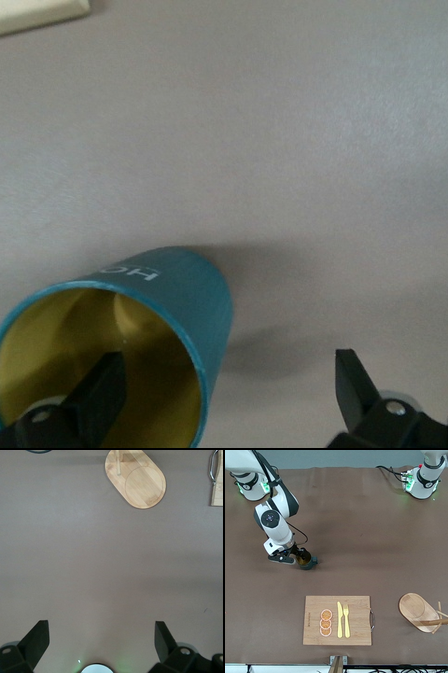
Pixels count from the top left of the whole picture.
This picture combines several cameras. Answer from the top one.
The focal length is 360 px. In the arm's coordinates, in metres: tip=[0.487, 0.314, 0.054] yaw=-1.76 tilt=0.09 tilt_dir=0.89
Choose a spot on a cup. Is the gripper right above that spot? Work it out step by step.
Cup: pixel (154, 303)
Where the gripper would land: (230, 356)
Gap right in the picture ≈ -0.018 m
Gap up in the picture ≈ 0.037 m
Picture right, in the arm's axes = (cos(yaw), sin(yaw)) = (cos(-1.76), sin(-1.76)) = (-0.188, -0.982)
Picture up, in the arm's axes = (-sin(yaw), cos(yaw)) = (0.982, -0.188)
Move = gap right * picture right + gap up * picture up = -0.018 * (-0.188, -0.982) + 0.037 * (0.982, -0.188) = (0.040, 0.011) m
Goal = tip + move = (0.487, 0.314) + (0.040, 0.011) = (0.527, 0.325) m
Distance to move = sqrt(0.040^2 + 0.011^2) = 0.041 m
Lined up (within 0.02 m)? 0.041 >= 0.02, so no
